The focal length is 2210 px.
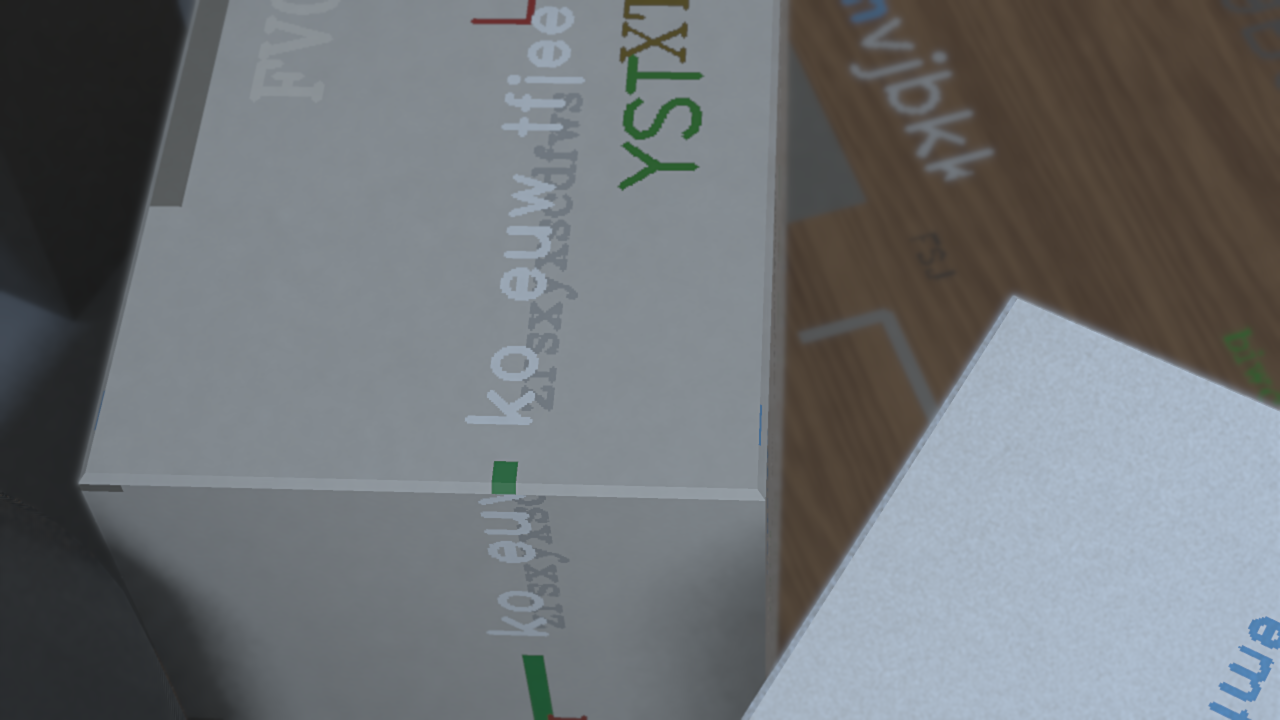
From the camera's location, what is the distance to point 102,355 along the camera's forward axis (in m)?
0.452

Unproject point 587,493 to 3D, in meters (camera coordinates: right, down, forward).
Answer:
(-0.005, 0.013, 0.209)

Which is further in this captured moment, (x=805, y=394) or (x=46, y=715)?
(x=805, y=394)

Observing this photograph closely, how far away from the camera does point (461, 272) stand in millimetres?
224

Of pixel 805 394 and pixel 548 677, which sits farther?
pixel 805 394

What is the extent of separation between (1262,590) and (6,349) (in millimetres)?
327

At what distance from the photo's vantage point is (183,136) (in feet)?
0.778

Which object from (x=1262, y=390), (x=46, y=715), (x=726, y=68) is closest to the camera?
(x=46, y=715)

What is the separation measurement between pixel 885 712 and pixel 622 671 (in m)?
0.063

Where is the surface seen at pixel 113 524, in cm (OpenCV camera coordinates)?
(-5.2, 1.6, 21.8)

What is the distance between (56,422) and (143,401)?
0.236m

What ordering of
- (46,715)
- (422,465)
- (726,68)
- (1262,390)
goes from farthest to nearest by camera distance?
1. (1262,390)
2. (726,68)
3. (422,465)
4. (46,715)

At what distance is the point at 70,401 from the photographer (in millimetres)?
446

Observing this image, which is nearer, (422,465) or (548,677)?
(422,465)

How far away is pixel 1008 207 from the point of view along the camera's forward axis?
477 mm

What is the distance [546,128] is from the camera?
0.772ft

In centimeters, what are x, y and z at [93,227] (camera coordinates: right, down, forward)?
(-11.2, -2.7, 45.2)

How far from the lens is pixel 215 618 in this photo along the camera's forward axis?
23.3 centimetres

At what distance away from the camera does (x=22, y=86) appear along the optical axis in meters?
0.413

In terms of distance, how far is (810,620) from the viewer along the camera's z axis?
0.184 metres

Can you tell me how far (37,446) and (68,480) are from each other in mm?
11

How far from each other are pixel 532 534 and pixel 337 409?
0.023m
